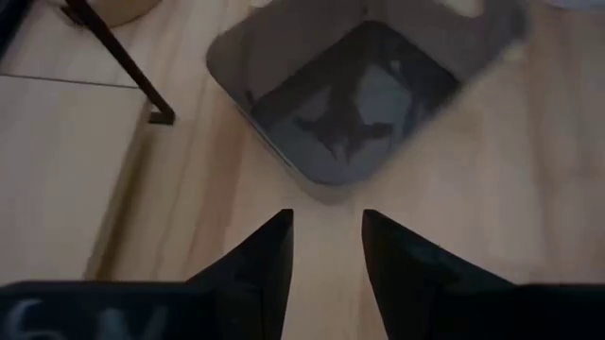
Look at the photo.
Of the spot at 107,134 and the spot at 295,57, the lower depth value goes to the spot at 107,134.
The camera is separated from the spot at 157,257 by 245 millimetres.
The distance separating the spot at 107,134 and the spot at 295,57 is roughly 173 millimetres.
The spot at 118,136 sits 234 millimetres from the camera.
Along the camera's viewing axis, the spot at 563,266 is 233 millimetres out.
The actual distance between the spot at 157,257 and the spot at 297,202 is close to 121 millimetres.
